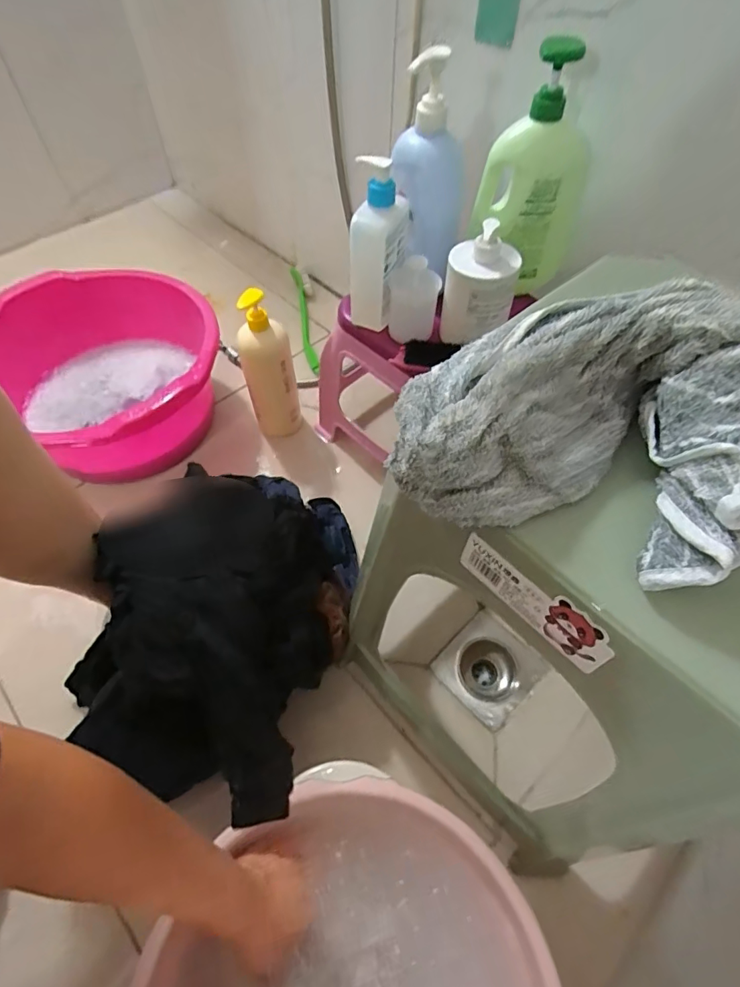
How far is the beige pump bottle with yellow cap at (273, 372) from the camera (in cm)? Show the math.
Edge pixels: (252, 286), (280, 437)
Physical span ≈ 25.0 cm
Span in pixels = √((280 - 252)² + (437 - 286)²) = 154 px
Focal length ≈ 490 px
Depth = focal length · physical span / span in pixels = 490 · 25.0 / 154 = 79.5 cm
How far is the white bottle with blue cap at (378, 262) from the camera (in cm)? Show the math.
Edge pixels: (388, 174), (372, 331)
Physical span ≈ 19.3 cm
Span in pixels = √((388 - 372)² + (331 - 174)²) = 158 px
Depth = focal length · physical span / span in pixels = 490 · 19.3 / 158 = 59.9 cm
